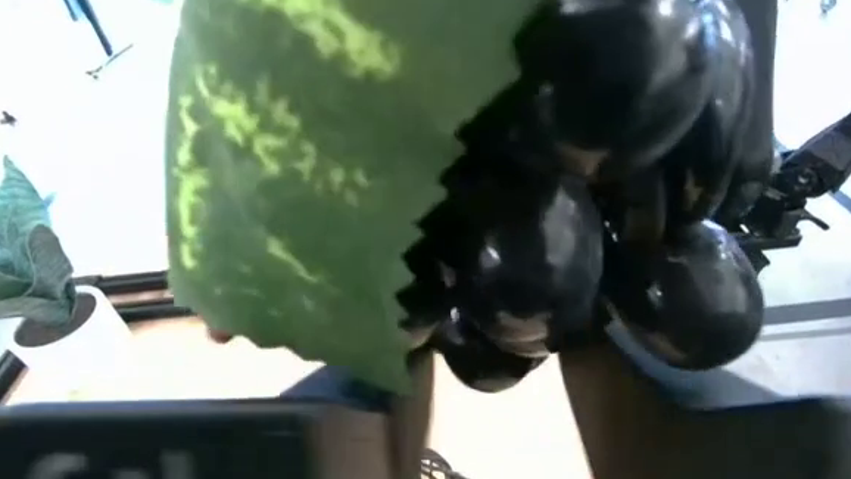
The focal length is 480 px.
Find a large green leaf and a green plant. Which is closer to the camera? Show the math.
Large green leaf: at (345, 53), depth: about 4.8 cm
Green plant: at (24, 289), depth: about 45.9 cm
Compare the depths: 4.8 < 45.9
Answer: large green leaf
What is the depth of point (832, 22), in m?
3.33
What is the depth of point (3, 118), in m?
3.25
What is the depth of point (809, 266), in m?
1.72
